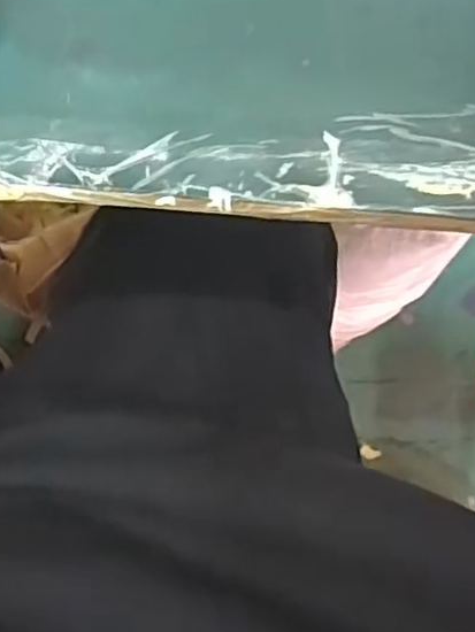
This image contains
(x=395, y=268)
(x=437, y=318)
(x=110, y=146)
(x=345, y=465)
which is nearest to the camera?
(x=345, y=465)

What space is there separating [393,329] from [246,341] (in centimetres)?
69.8

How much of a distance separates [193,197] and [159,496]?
0.490 feet

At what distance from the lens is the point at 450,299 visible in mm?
1177

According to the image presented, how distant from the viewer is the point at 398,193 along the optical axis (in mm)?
385

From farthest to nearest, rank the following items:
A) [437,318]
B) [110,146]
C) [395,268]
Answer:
1. [437,318]
2. [395,268]
3. [110,146]

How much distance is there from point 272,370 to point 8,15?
29.1cm

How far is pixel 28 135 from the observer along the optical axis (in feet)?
1.199

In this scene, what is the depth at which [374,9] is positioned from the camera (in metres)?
0.388

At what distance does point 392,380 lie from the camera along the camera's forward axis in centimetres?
116.8

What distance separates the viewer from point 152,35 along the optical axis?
374 mm

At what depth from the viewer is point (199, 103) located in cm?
37.6

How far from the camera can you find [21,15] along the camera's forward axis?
36.2 cm

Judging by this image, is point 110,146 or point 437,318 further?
point 437,318

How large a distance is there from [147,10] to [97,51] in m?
0.036

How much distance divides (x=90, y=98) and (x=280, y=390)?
24.7 cm

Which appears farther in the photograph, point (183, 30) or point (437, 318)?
point (437, 318)

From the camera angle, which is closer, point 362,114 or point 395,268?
point 362,114

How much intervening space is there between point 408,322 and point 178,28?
2.833 ft

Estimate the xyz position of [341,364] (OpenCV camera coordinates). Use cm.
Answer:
(15.0, 6.8, 113.4)

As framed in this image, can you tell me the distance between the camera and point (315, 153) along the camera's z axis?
0.378 metres

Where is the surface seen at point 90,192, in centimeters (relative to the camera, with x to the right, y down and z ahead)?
(-7.8, -6.6, 36.7)

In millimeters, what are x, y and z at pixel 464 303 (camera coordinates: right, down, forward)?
(342, -26, 1174)
